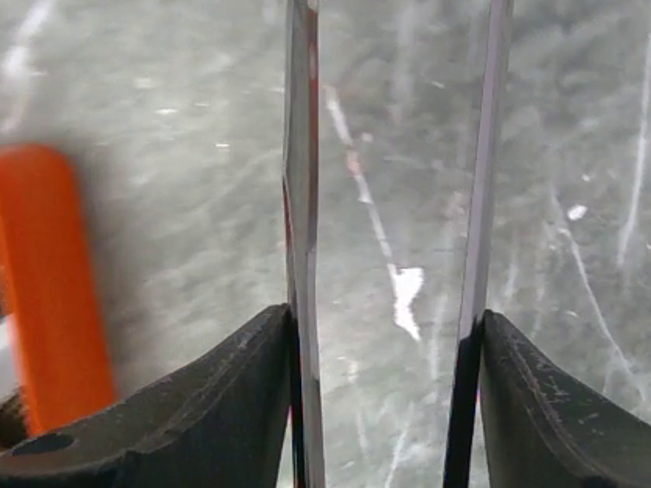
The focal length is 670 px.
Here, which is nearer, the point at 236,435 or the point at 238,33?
the point at 236,435

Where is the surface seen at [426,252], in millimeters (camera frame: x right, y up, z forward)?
(45, -4, 289)

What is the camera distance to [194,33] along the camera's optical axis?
0.895ft

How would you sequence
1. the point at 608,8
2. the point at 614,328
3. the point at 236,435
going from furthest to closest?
the point at 614,328
the point at 608,8
the point at 236,435

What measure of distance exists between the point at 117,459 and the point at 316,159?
22.0 centimetres

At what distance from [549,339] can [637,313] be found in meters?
0.043

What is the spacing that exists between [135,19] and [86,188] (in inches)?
2.79

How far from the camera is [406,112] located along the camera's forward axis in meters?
0.276

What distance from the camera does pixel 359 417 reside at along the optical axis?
1.009 ft

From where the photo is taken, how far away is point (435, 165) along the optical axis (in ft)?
0.921

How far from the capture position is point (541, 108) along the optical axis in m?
0.274

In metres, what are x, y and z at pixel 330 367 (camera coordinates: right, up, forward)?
(0.003, -0.055, 0.303)

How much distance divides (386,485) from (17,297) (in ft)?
0.590

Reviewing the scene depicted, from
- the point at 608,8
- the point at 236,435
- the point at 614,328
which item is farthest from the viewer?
the point at 614,328

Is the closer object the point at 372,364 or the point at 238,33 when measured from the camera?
the point at 238,33

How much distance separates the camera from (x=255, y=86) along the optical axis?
0.277m

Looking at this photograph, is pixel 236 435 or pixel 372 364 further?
pixel 372 364

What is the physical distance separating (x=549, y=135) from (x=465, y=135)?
3.6 cm

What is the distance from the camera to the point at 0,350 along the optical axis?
28.7 cm

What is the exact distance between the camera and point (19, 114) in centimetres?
28.2

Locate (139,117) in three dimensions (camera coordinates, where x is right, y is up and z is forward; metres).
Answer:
(-0.074, 0.051, 0.281)

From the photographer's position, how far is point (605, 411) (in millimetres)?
86

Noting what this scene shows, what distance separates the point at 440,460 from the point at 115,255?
17.2 centimetres
